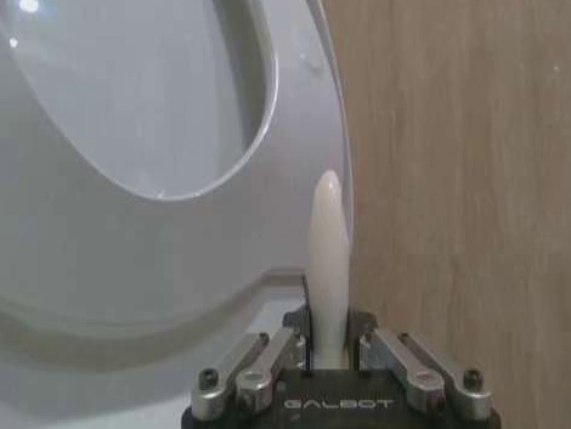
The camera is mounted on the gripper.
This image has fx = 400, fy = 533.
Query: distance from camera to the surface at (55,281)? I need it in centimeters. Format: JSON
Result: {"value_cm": 23.0}
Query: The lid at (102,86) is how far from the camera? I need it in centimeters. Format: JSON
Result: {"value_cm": 31.6}
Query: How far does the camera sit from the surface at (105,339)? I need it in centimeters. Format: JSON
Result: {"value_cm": 26.4}
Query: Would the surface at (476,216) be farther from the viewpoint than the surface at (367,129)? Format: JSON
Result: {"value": false}
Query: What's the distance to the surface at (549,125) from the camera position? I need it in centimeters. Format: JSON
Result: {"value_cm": 51.0}
